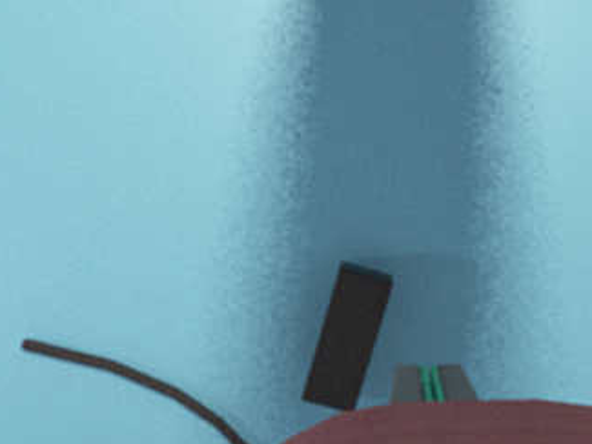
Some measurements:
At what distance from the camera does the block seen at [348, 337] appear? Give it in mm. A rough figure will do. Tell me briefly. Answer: Estimated at 345 mm.
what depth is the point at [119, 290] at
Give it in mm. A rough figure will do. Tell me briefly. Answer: Somewhere near 389 mm.
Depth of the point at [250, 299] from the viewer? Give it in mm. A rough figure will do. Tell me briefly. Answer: Maybe 379 mm.
